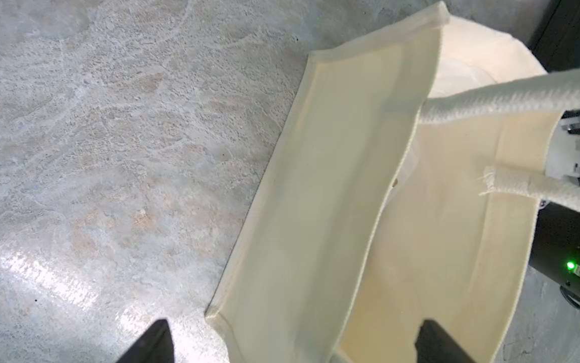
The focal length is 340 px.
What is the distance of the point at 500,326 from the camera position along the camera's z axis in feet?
0.69

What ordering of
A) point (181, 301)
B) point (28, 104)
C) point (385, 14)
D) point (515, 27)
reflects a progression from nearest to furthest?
point (28, 104)
point (181, 301)
point (385, 14)
point (515, 27)

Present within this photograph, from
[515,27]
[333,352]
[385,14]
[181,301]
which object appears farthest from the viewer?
[515,27]

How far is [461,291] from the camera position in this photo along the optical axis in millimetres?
234

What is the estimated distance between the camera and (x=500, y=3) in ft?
1.26

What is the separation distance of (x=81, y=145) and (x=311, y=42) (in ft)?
0.68

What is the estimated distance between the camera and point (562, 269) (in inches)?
9.76

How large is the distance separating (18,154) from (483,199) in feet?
1.08

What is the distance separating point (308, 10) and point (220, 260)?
0.23m

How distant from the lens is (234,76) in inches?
11.33

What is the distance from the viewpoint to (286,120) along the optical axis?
0.31 m

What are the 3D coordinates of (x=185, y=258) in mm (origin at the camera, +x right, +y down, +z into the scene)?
(-86, 58, 292)

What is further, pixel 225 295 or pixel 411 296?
pixel 225 295

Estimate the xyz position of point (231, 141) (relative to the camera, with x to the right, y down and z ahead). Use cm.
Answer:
(-5.1, -3.3, 29.3)

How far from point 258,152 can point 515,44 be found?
0.663 ft

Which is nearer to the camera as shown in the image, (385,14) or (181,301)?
(181,301)

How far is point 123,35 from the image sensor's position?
255 mm

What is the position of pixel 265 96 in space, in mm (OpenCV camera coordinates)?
(-22, -73, 299)

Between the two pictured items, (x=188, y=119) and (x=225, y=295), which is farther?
(x=225, y=295)

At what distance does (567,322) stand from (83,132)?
1.997 ft

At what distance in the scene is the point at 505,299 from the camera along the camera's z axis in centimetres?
21.1

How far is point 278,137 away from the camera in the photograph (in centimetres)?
30.7

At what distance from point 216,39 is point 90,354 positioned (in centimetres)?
25.1
